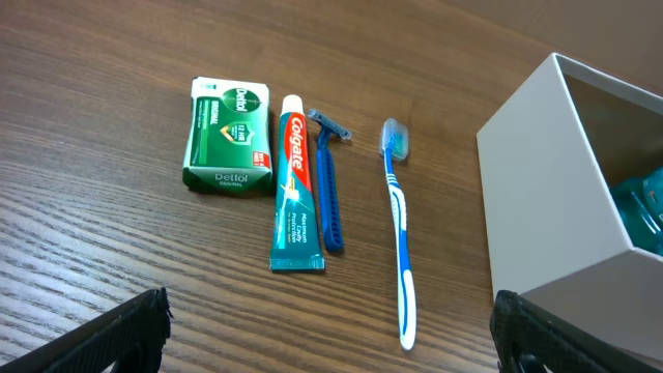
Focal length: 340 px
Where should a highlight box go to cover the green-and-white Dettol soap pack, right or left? left
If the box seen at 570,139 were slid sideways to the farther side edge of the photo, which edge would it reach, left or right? left
